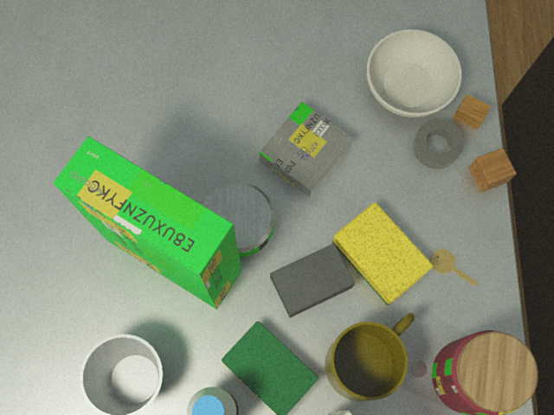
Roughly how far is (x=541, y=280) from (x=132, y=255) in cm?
115.5

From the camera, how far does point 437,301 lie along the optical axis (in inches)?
32.16

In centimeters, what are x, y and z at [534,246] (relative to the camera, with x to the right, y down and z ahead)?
(62.1, 9.5, 168.9)

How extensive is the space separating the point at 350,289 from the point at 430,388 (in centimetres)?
14.3

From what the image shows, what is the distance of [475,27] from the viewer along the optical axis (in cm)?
91.9

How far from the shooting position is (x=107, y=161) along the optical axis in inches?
24.79

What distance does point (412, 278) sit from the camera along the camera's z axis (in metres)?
0.79

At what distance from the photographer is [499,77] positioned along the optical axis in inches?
76.03

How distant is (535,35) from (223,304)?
4.994 feet

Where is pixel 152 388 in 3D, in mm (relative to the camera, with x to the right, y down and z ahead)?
(-138, 202, 781)

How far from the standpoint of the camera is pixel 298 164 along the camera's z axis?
83.2 centimetres

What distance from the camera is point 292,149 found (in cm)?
83.7

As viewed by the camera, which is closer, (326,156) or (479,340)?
(479,340)

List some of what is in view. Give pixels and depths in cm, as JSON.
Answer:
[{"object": "box", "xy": [305, 149], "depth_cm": 83.8}, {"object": "cup", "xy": [120, 375], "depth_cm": 78.5}]

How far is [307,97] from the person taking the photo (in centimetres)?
88.8

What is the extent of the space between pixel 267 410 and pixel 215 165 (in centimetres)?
29.6

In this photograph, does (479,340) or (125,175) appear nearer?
(125,175)

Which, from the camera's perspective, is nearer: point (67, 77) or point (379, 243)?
point (379, 243)
